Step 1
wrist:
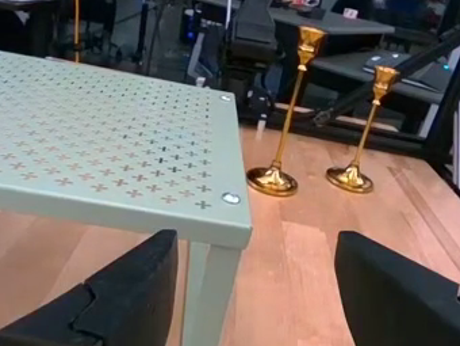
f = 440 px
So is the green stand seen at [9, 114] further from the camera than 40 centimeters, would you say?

No

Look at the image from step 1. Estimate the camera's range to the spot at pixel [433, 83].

The depth is 104.8 centimeters.

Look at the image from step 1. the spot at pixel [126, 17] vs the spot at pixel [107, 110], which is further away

The farther one is the spot at pixel [126, 17].

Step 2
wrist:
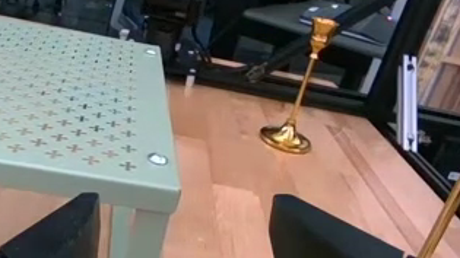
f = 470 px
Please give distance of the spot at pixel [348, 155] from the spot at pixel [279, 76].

approx 24.2 centimeters

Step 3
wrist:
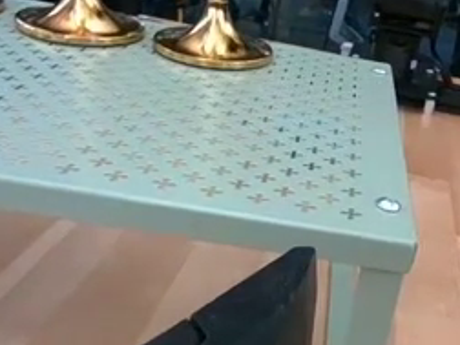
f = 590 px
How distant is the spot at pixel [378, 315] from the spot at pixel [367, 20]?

Looks like 59.9 centimeters.

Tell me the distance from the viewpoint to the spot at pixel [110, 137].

Somewhere near 24.4 centimeters.

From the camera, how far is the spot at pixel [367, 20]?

Roughly 74.3 centimeters.

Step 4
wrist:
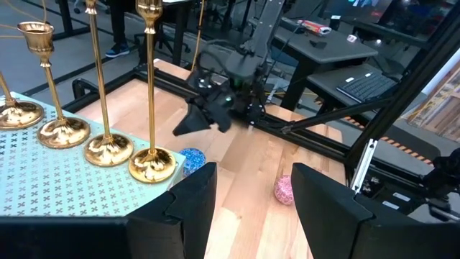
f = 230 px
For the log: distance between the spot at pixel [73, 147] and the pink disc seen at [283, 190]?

My estimate is 41.0 centimeters.

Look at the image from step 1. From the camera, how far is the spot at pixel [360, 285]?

Depth: 9.2 centimeters.

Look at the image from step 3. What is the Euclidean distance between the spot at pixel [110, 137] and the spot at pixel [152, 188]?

roughly 4.4 centimeters

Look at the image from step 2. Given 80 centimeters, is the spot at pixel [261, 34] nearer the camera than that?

No

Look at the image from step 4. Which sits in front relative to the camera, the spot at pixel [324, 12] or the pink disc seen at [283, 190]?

The pink disc seen at [283, 190] is nearer the lens.

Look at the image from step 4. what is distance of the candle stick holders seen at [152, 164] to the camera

33.4 centimeters from the camera.

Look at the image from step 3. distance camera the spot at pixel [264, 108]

Close to 28.6 centimeters.

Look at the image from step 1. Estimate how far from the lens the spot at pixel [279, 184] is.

55.5 centimeters.

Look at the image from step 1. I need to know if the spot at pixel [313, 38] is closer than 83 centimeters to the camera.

Yes

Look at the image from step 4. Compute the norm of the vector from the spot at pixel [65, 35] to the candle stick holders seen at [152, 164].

Just about 316.2 centimeters.

